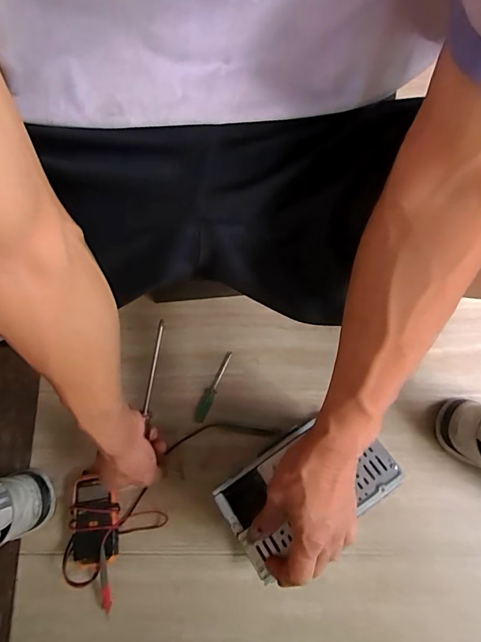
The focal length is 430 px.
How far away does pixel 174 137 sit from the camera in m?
0.319

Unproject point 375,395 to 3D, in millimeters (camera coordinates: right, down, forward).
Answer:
(105, 58, 337)

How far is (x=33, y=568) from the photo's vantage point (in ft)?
1.932

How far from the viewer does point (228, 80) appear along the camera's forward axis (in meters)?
0.313

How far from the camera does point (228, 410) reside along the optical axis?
67.4cm

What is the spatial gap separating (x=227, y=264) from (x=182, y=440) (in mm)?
350

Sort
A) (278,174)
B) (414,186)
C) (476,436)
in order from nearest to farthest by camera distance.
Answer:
(414,186)
(278,174)
(476,436)

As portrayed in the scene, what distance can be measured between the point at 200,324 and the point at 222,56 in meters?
0.429

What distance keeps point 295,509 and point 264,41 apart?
0.363 meters

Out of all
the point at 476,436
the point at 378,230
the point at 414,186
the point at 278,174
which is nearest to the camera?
the point at 414,186

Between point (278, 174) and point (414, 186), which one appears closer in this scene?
point (414, 186)

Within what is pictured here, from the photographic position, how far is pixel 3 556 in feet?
1.928

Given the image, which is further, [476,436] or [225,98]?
[476,436]

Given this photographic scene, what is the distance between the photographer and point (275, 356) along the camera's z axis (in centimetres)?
67.7

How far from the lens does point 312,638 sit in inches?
23.02

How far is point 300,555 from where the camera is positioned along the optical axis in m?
0.367

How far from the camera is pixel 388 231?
11.60 inches

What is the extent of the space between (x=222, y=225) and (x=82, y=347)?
15.8cm

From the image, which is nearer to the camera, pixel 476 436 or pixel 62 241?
pixel 62 241

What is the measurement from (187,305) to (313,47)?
43.7cm

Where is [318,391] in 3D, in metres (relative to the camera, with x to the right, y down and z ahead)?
(0.116, 0.105, 0.646)

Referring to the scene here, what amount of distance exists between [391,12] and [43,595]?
0.747 metres

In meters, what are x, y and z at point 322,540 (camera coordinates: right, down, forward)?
(0.070, 0.188, 0.370)
